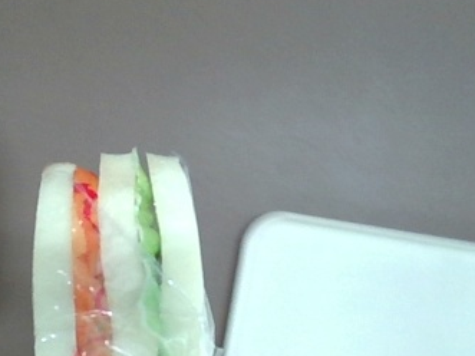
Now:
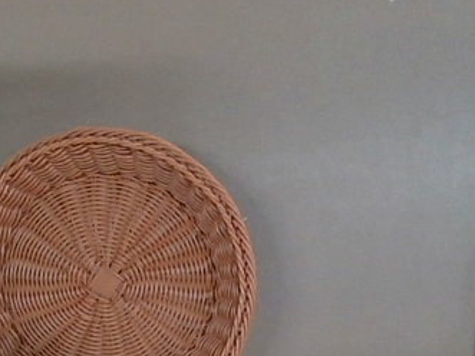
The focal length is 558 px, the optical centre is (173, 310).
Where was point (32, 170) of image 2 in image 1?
out of view
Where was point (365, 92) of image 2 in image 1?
[117, 18]
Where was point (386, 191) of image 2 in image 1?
[133, 141]
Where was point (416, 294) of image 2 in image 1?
hidden
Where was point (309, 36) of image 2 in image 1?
out of view
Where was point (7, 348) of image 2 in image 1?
out of view
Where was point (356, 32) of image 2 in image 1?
out of view
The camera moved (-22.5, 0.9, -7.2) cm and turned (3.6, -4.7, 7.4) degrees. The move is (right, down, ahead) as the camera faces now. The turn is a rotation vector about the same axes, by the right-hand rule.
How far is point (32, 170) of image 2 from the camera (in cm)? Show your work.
In image 1: out of view, so can't triangulate
Depth by eye ≈ 53.0 cm
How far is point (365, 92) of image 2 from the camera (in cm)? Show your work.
In image 1: (117, 18)
Lens distortion: small
Corrected for the turn = (117, 18) rotated by (-3.6, 4.7, -7.4) degrees = (130, 69)
Disparity in x = 130 - 365 = -235 px
Pixels from centre = 130 - 173 = -43 px
Depth = (focal length × move right - pixels from centre × move ahead) / disparity = (558 × (-22.5) - (-43) × (-7.2)) / (-235) = (-12555 - 309.6) / (-235) = -12864.6 / (-235) = 54.7 cm
